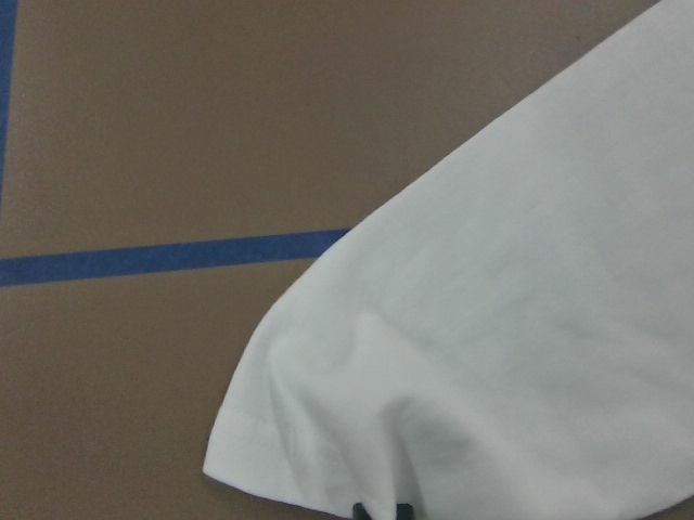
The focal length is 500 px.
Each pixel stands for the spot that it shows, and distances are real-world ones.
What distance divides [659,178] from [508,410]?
0.112 m

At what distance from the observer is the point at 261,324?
0.173 m

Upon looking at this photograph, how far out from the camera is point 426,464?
0.161 metres

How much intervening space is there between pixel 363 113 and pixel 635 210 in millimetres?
112

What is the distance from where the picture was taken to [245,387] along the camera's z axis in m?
0.166

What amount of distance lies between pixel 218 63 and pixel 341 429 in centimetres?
14.8

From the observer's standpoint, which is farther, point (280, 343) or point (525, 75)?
point (525, 75)

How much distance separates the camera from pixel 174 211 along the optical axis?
184 mm

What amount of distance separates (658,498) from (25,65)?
277 millimetres

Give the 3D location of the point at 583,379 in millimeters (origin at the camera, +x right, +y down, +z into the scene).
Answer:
(82, 40, 174)

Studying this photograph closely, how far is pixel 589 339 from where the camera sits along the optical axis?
0.178 metres

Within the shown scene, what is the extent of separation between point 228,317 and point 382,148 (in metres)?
0.086

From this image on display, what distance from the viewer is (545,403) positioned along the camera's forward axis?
17.1 centimetres

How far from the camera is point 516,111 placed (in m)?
0.203

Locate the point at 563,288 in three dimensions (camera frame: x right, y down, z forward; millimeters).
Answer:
(78, 9, 183)

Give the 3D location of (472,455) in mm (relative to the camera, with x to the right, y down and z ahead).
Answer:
(40, 62, 163)

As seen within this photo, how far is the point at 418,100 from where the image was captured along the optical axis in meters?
0.202

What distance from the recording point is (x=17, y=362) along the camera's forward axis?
0.546 ft

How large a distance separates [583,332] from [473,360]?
42 millimetres

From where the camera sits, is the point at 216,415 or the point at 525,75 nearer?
the point at 216,415

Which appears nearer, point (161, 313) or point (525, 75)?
point (161, 313)
